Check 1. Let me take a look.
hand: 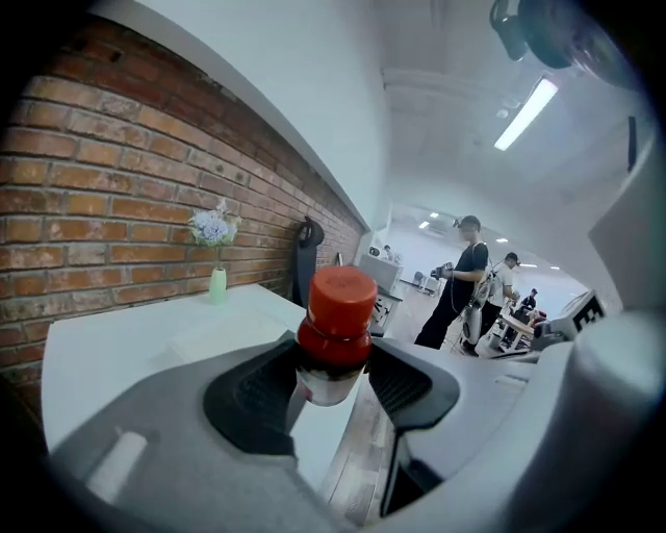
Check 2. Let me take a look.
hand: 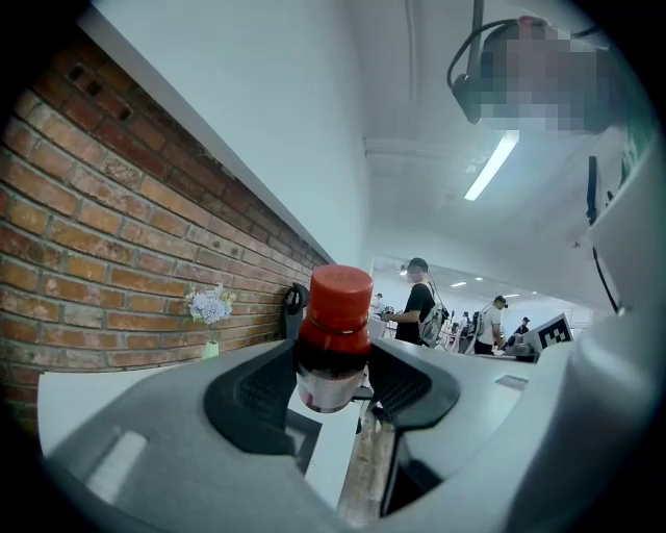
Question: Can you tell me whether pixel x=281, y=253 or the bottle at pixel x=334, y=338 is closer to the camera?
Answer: the bottle at pixel x=334, y=338

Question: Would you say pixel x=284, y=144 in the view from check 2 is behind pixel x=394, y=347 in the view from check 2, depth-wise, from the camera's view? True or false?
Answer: true

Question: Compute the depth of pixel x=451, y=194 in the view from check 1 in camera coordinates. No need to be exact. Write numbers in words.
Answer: two hundred twenty-two centimetres

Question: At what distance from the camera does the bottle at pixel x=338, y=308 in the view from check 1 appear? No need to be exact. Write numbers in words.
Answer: six centimetres

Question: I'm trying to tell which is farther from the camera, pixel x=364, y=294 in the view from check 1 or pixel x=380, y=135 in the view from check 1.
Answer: pixel x=380, y=135 in the view from check 1

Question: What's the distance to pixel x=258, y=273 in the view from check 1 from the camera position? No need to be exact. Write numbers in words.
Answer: seventy-six centimetres

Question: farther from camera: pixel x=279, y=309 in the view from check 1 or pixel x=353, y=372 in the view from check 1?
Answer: pixel x=279, y=309 in the view from check 1

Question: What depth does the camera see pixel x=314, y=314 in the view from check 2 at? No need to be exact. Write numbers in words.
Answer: seven centimetres

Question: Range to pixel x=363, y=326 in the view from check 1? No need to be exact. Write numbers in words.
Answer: seven centimetres

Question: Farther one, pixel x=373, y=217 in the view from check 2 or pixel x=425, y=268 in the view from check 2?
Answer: pixel x=373, y=217 in the view from check 2

